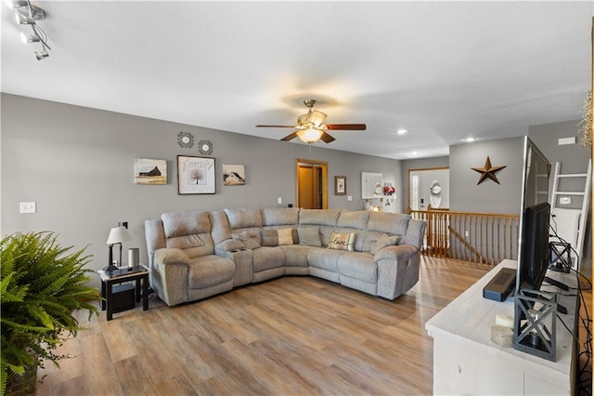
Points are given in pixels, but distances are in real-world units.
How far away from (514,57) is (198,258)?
13.1ft

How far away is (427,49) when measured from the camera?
204 centimetres

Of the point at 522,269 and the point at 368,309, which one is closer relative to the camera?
the point at 522,269

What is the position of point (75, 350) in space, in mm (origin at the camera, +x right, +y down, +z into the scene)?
(-1894, 1307, 2268)

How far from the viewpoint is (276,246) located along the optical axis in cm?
446

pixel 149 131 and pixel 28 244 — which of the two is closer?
pixel 28 244

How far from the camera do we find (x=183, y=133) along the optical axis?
417 cm

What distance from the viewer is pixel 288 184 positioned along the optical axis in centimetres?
569

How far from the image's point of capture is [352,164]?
7324mm

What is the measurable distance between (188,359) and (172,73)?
8.13ft

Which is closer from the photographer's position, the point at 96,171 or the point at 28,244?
the point at 28,244

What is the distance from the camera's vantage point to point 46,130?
3096 mm

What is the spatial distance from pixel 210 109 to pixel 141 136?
3.75 feet

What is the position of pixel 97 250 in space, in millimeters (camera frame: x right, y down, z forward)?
(-2564, 675, 3412)

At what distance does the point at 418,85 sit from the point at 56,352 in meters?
4.17

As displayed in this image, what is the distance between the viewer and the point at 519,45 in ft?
6.50

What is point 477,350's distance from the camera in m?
1.07

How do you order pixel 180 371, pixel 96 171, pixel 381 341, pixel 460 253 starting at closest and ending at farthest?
1. pixel 180 371
2. pixel 381 341
3. pixel 96 171
4. pixel 460 253

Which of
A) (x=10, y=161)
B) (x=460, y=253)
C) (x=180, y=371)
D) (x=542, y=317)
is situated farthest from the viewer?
(x=460, y=253)

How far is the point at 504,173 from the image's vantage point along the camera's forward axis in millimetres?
5527

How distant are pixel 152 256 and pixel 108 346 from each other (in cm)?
125

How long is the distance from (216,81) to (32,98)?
7.38 ft

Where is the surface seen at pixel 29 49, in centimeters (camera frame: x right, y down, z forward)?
(-204, -113, 202)
